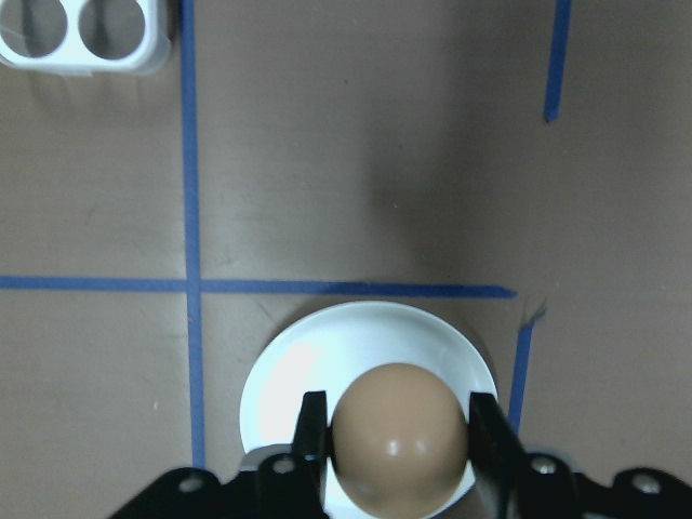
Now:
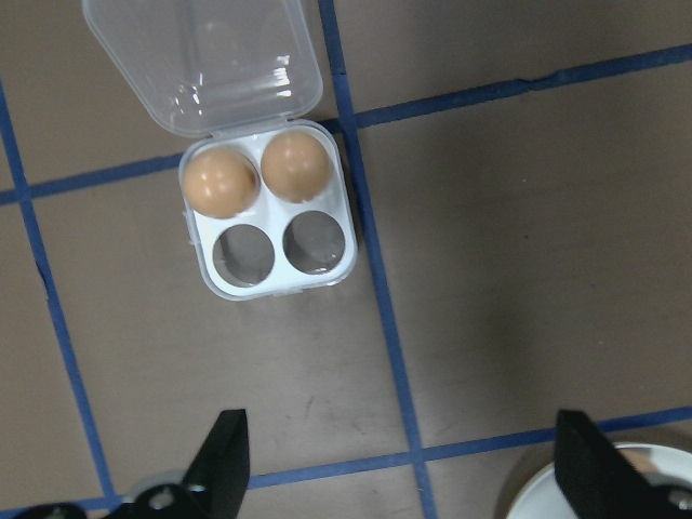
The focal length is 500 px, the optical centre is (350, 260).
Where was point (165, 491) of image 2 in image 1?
on the gripper
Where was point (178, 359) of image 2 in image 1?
out of view
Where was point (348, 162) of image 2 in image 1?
out of view
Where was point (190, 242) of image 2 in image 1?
out of view
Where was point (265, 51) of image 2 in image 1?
out of view
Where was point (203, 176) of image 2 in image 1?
out of view
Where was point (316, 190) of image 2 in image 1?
out of view
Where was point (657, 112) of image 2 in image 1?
out of view
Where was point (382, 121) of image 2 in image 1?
out of view
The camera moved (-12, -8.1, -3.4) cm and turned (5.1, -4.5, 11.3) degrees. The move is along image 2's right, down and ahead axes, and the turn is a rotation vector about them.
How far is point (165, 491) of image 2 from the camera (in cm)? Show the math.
In image 1: it moves with the camera, so can't triangulate
Estimated depth ~ 10.4 cm
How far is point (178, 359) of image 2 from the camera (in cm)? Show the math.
In image 1: out of view, so can't triangulate
Estimated depth ~ 36.2 cm
